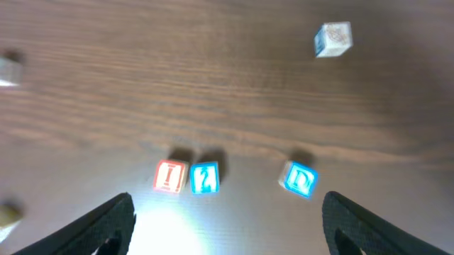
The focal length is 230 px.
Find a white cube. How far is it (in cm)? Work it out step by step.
Pixel: (10, 66)
Opposite edges: (10, 60), (10, 86)
Span in pixels = 86 - 60 = 26 px
Real span ≈ 3.3 cm
Distance = focal length × real span / span in pixels = 230 × 3.3 / 26 = 29.2 cm
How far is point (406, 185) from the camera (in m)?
0.278
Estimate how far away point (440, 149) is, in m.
0.281
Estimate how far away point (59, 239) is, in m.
0.062
